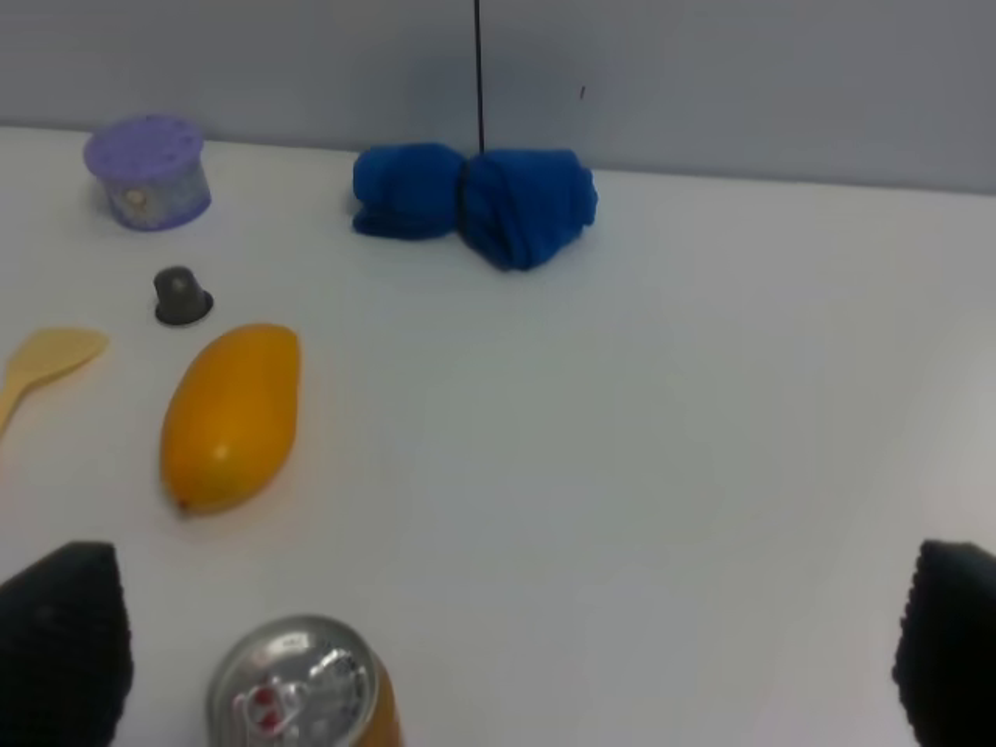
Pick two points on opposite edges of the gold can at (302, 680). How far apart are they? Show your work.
Physical span ~ 6.1 cm
Endpoints: (210, 680), (389, 680)
Span in the image = 389 - 210 = 179 px
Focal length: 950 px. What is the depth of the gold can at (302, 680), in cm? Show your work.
Distance from the camera = focal length * physical span / span in the image = 950 * 6.1 / 179 = 32.4 cm
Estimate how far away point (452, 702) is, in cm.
41.8
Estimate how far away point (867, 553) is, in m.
0.470
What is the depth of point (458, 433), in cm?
52.6
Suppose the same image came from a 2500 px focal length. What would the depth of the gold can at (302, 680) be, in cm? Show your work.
Distance from the camera = focal length * physical span / span in the image = 2500 * 6.1 / 179 = 85.2 cm
